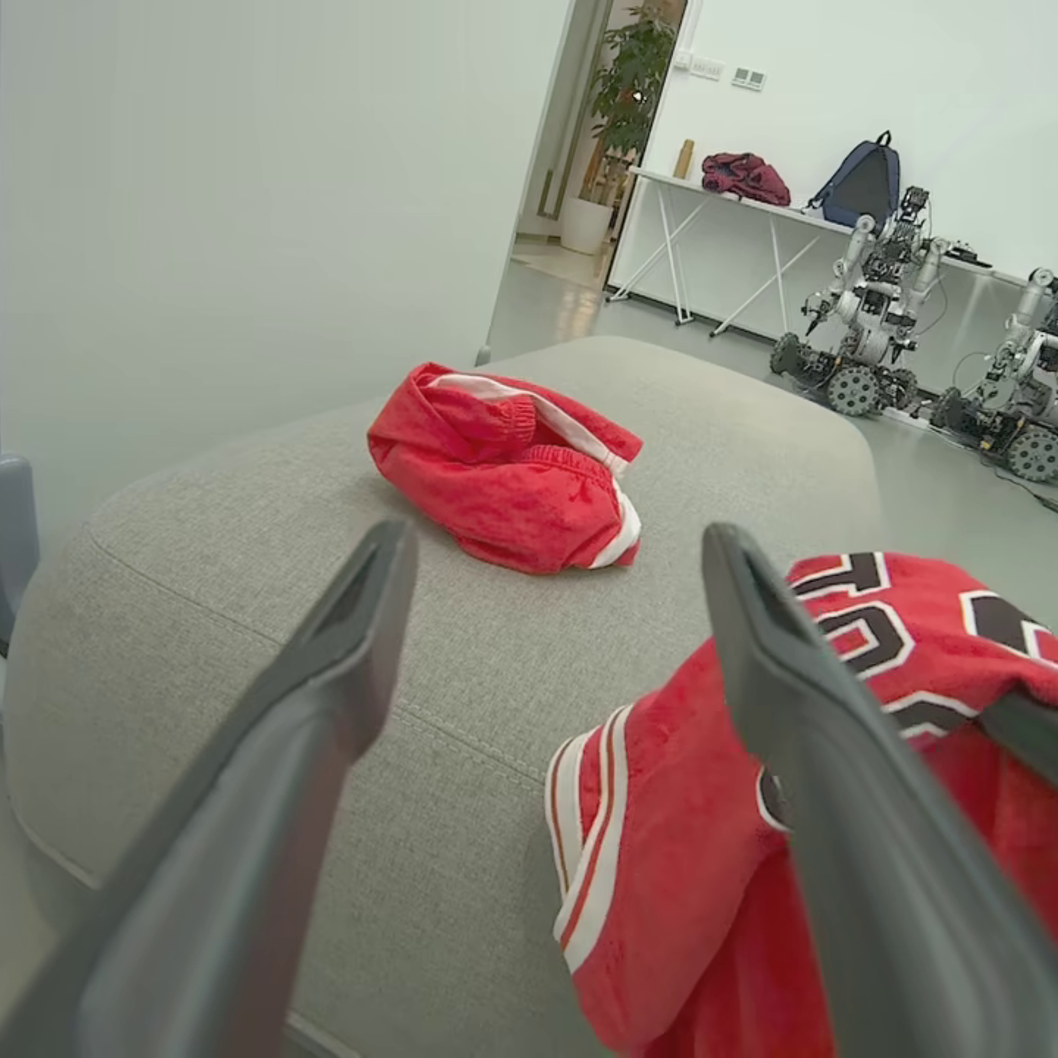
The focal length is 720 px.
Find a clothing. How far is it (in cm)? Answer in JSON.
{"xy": [500, 453], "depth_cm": 46.4}
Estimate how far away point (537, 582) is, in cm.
44.7
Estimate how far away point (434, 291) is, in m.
1.241
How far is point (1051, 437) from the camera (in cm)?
324.1
